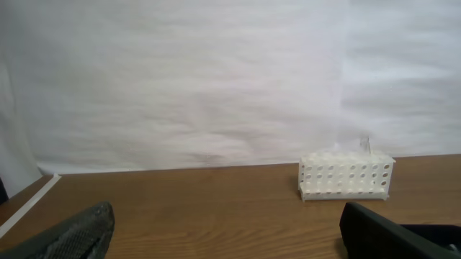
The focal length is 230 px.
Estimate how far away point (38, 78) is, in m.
0.634
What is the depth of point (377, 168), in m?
0.474
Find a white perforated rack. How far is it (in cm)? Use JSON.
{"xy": [340, 175], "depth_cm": 48.5}
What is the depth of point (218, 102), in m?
0.637
